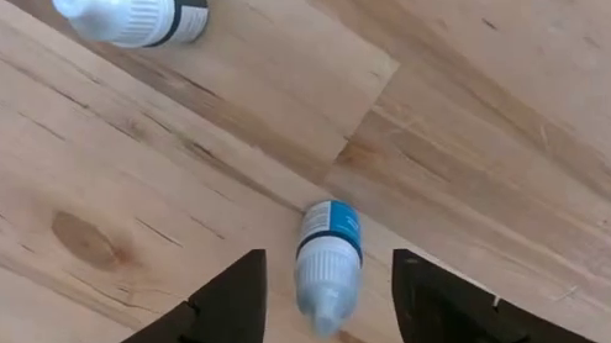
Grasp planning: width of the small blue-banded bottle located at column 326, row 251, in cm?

That'd be about 1.7 centimeters.

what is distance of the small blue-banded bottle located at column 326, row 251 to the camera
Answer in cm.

Somewhere near 10.2 centimeters.

